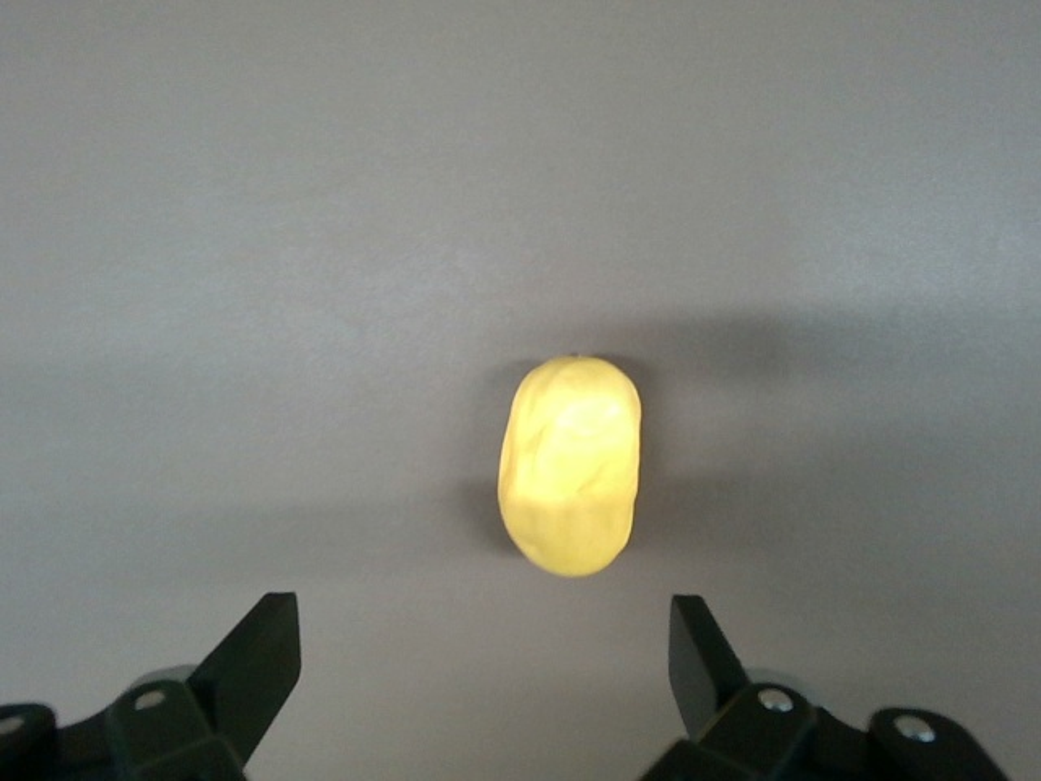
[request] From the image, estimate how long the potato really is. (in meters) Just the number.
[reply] 0.084
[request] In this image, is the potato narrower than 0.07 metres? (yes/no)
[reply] yes
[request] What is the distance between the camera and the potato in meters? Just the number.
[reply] 0.225
